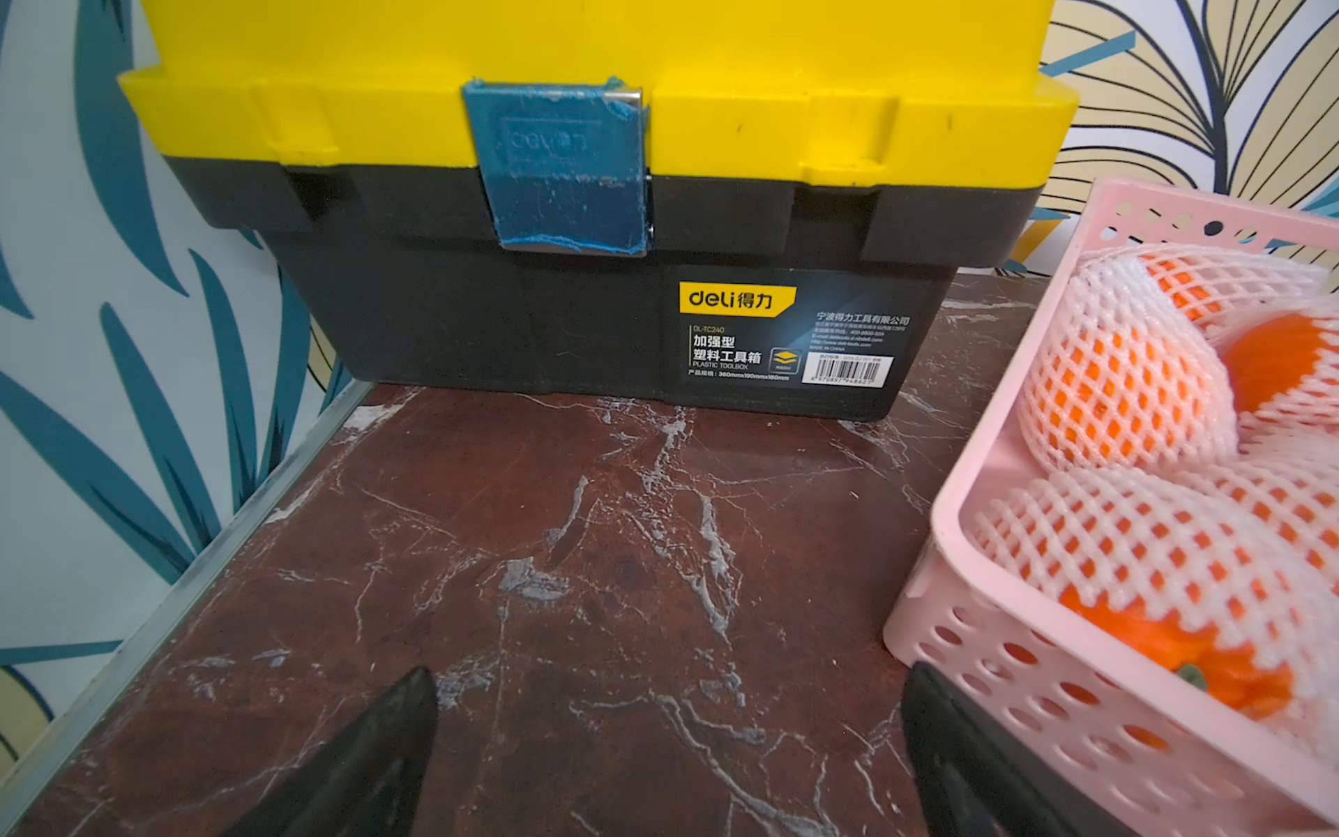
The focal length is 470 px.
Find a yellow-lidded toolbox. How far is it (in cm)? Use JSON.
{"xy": [579, 152], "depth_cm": 17.3}
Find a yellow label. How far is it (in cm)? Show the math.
Location: (704, 298)
Endpoints: (680, 297), (793, 302)
Span in pixels = √((793 − 680)² + (302 − 297)²) = 113 px
True span ≈ 5.3 cm
Distance from the camera = focal length × true span ÷ span in pixels = 470 × 5.3 ÷ 113 = 22.0 cm
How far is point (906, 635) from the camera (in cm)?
17.1
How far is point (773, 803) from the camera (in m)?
0.16
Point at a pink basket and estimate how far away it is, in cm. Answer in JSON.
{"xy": [1169, 759], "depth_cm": 11.8}
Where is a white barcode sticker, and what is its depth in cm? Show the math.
Location: (844, 370)
Endpoints: (805, 367), (887, 372)
Span in pixels = √((887 − 805)² + (372 − 367)²) = 82 px
True span ≈ 4.2 cm
Distance from the camera = focal length × true span ÷ span in pixels = 470 × 4.2 ÷ 82 = 24.1 cm
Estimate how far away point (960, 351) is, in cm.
31.5
